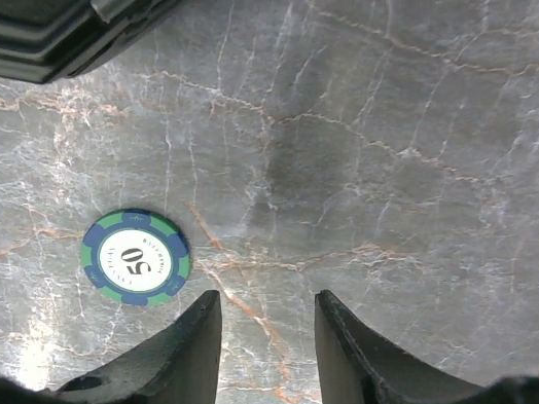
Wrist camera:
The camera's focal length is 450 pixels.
The round teal-and-blue poker chip at (134, 246) appears at a camera distance of 16.3 centimetres.
Side to side, the width of the round teal-and-blue poker chip at (134, 246) is about 4.0 centimetres.
